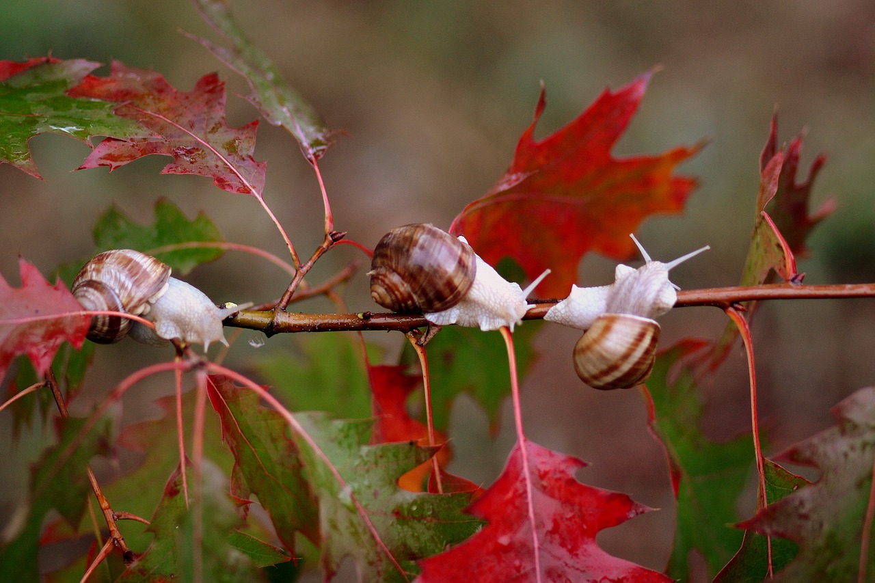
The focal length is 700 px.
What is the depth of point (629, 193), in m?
0.298
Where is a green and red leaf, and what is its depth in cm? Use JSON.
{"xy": [177, 128], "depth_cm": 23.5}
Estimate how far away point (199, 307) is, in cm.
23.2
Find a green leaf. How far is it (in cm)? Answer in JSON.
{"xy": [697, 468], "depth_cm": 29.0}
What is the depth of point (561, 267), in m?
0.308
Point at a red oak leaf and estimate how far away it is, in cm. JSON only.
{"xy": [553, 529], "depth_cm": 19.8}
